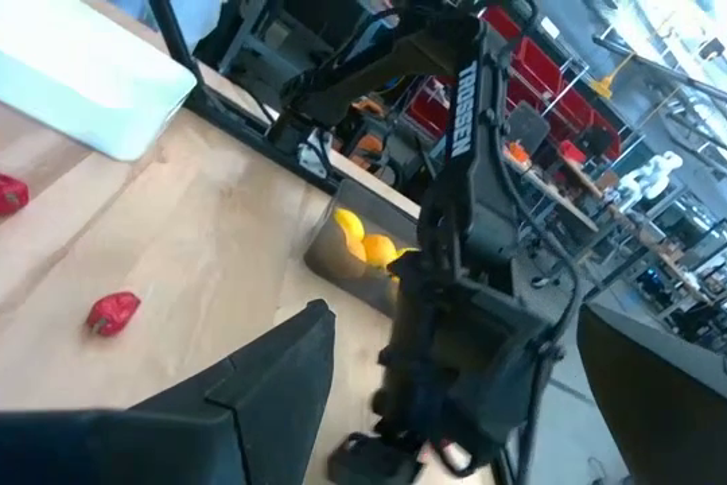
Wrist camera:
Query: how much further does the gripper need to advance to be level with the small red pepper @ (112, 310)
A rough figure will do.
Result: I'd say 0.19 metres.
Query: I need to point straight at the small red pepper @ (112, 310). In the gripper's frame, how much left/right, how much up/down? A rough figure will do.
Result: Shift 0.24 metres to the left and 0.11 metres down.
